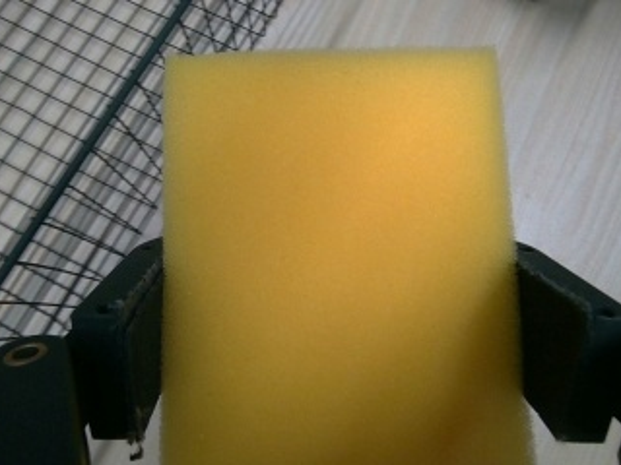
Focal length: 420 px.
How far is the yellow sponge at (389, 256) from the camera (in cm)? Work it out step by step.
True size ≈ 6.7 cm
Edges: (165, 256), (513, 256)
Size in pixels = 513 - 165 = 348 px
Distance = focal length * true size / size in pixels = 420 * 6.7 / 348 = 8.1 cm
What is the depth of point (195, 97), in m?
0.08
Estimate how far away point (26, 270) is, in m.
0.20
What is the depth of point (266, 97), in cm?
7.9
